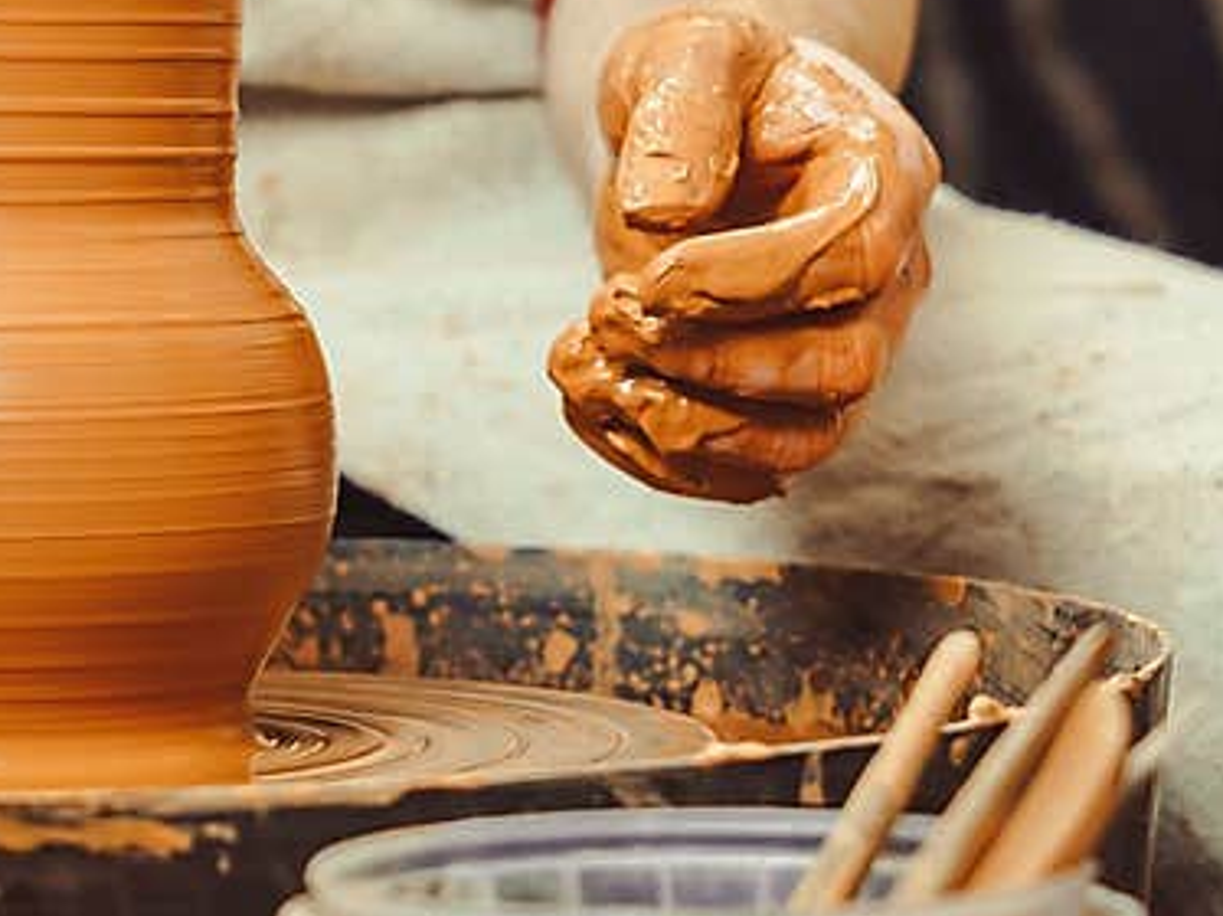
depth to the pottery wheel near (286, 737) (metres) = 1.38
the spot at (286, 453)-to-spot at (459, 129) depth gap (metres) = 0.40
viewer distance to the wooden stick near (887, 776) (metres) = 1.14
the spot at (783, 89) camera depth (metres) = 1.33
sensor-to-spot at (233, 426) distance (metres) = 1.29
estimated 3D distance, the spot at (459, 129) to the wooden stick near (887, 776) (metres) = 0.59
